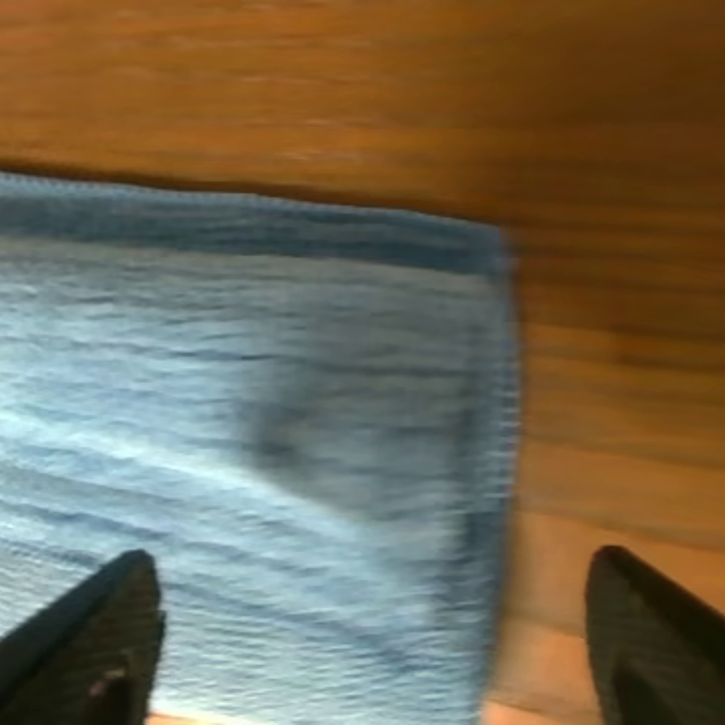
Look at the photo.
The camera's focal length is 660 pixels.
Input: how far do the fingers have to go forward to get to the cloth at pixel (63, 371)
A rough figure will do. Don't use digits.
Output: Six centimetres
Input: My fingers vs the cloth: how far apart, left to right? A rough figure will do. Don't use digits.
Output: Left seven centimetres
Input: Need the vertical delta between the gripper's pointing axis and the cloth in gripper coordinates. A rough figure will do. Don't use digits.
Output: Up one centimetre
